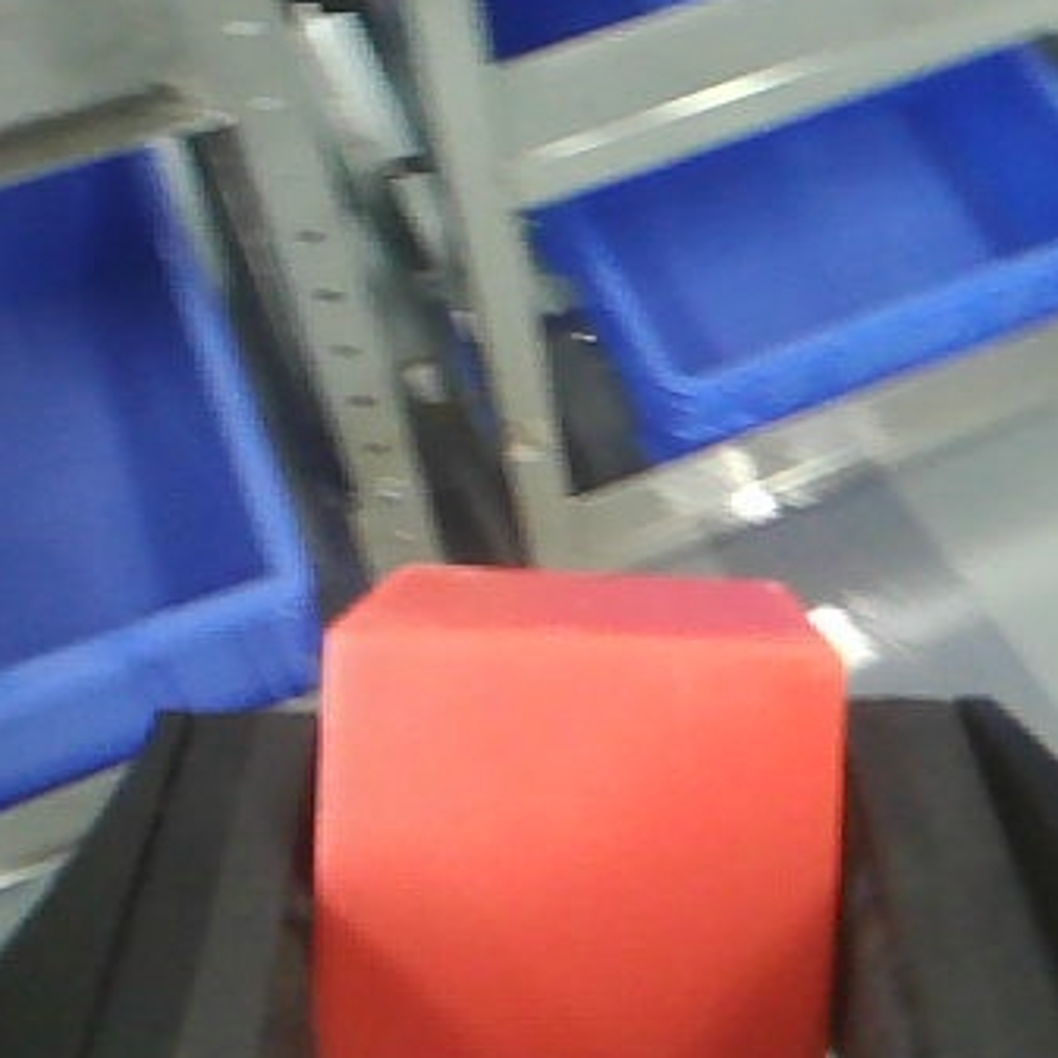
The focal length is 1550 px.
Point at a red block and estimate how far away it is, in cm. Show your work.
Pixel: (582, 858)
Edge pixels: (317, 855), (835, 879)
Size in pixels = √((835 − 317)² + (879 − 855)²) = 519 px
Real size ≈ 3.4 cm
Depth = focal length × real size ÷ size in pixels = 1550 × 3.4 ÷ 519 = 10.2 cm
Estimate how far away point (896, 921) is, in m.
0.090
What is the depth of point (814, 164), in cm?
137.5
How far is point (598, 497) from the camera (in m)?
1.314
